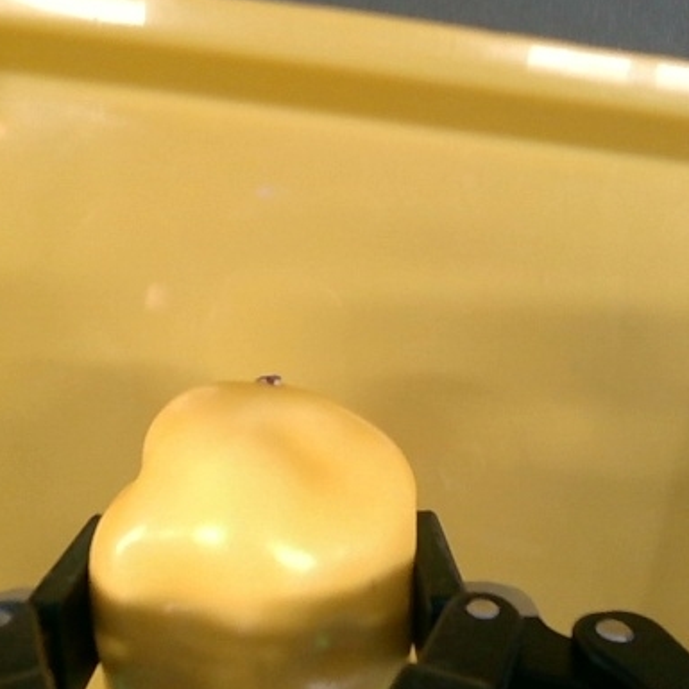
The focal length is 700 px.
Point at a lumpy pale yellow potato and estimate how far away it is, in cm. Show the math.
Pixel: (255, 546)
Opposite edges: (90, 557), (414, 557)
Span in pixels = 414 − 90 = 324 px
Physical span ≈ 6.0 cm
Depth = focal length × physical span ÷ span in pixels = 700 × 6.0 ÷ 324 = 13.0 cm
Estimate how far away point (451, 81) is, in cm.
18.9
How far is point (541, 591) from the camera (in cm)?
24.9
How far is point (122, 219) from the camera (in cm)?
21.7
